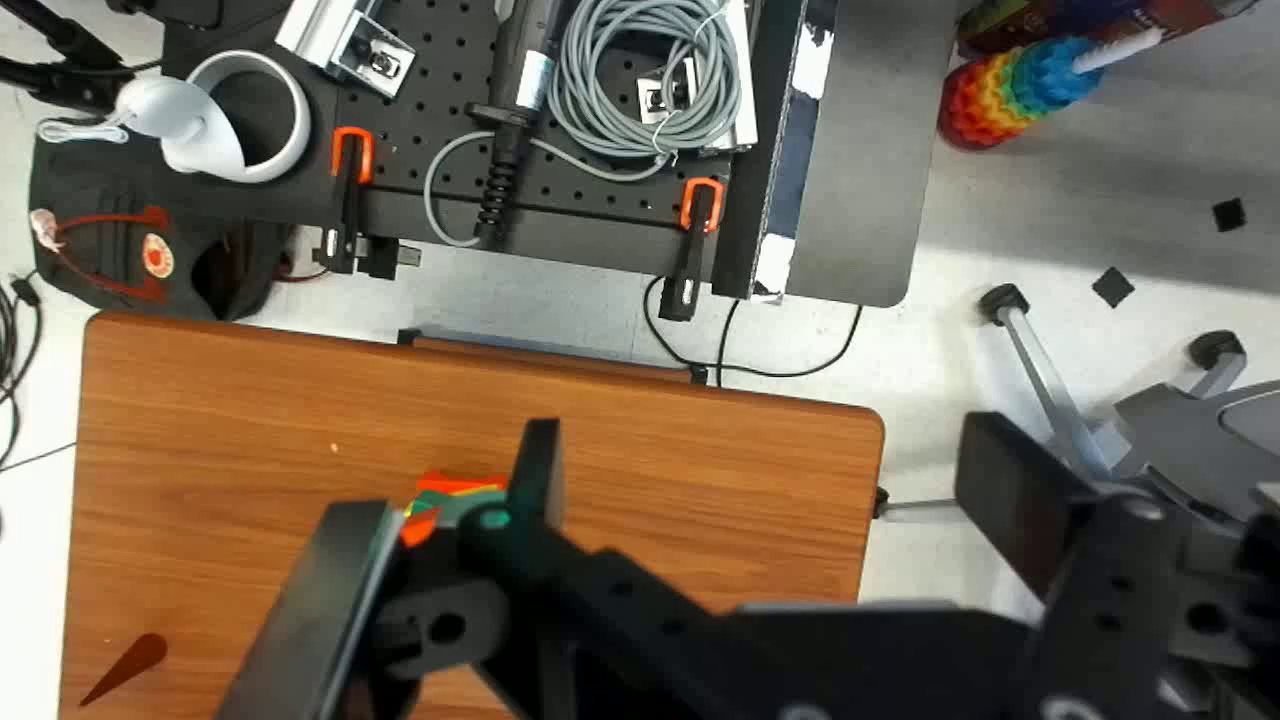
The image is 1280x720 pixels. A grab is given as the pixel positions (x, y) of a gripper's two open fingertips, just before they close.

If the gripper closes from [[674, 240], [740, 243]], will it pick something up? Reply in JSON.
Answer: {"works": false, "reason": "blocked"}

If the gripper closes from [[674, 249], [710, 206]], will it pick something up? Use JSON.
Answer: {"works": false, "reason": "finger_hits_object"}

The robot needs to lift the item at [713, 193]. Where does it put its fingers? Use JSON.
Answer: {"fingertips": [[664, 222], [719, 233]]}

